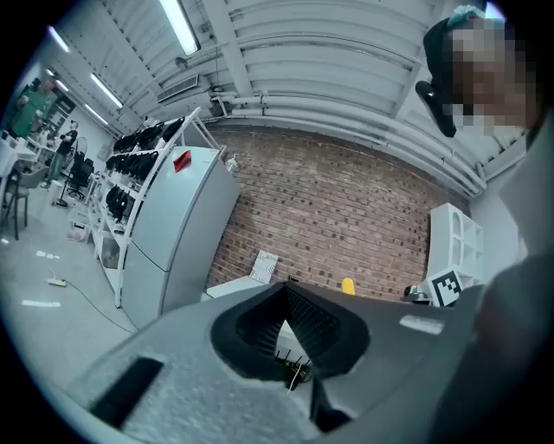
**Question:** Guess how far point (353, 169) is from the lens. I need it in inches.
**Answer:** 51.2 inches

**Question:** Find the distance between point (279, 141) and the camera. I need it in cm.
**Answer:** 152.5 centimeters

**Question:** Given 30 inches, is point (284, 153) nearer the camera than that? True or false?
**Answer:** false

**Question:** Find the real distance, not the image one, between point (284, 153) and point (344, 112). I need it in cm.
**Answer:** 82.1 centimeters

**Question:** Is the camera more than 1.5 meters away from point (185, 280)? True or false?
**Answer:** false

